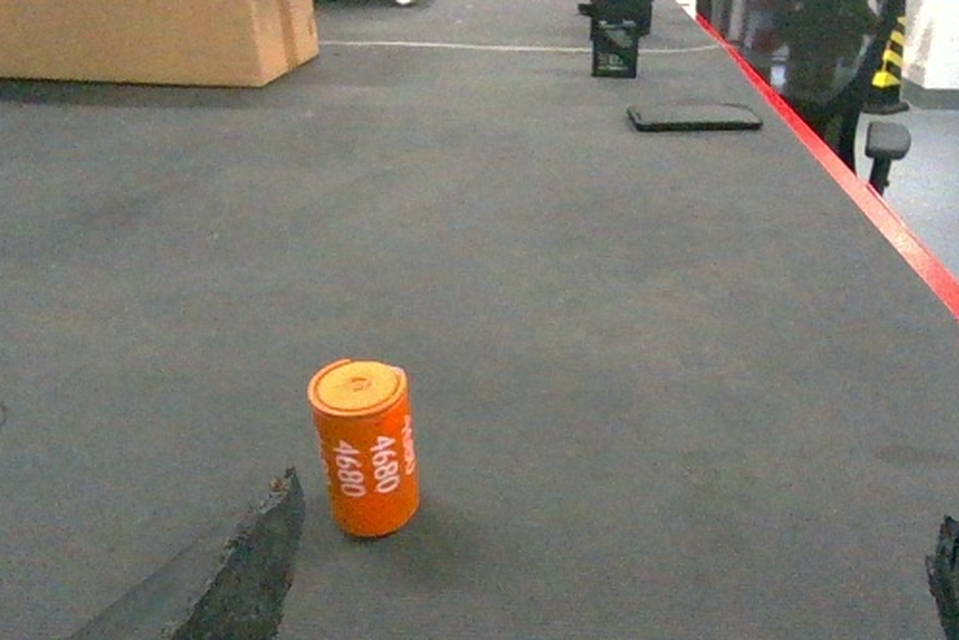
> Need depth of the round orange plastic cap from the camera. Measure in cm. Number only.
36.1
> Could you tell me the width of the round orange plastic cap? Measure in cm. Number only.
4.3
